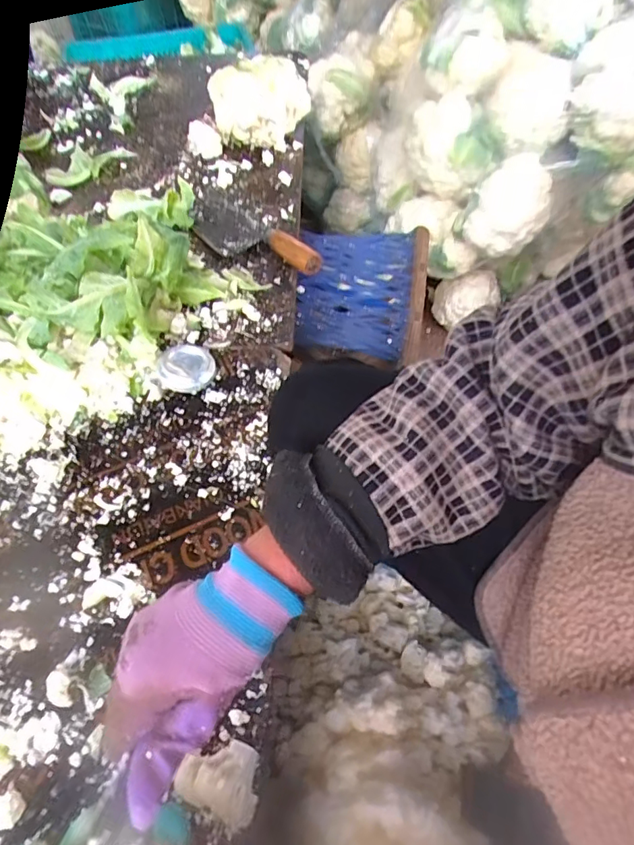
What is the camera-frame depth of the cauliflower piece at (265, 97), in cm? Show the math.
Edge pixels: (210, 100), (311, 100)
True span parallel to the image plane ≈ 18.7 cm
Span in the image = 311 − 210 = 101 px
Focal length ≈ 490 px
Depth = focal length × true span / span in the image = 490 × 18.7 / 101 = 90.7 cm
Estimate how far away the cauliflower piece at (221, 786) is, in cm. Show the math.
Edge pixels: (231, 740), (231, 834)
True span parallel to the image plane ≈ 6.3 cm
Span in the image = 834 − 740 = 94 px
Depth = focal length × true span / span in the image = 490 × 6.3 / 94 = 32.8 cm
